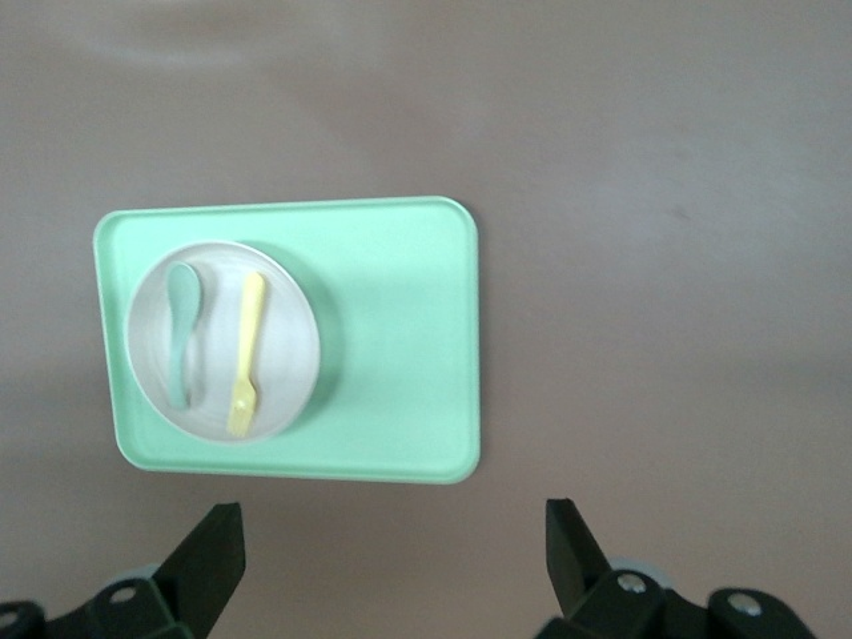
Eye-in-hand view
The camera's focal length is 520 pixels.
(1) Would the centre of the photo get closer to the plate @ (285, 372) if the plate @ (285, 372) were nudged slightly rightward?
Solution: yes
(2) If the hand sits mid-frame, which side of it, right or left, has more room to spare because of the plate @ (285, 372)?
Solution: right
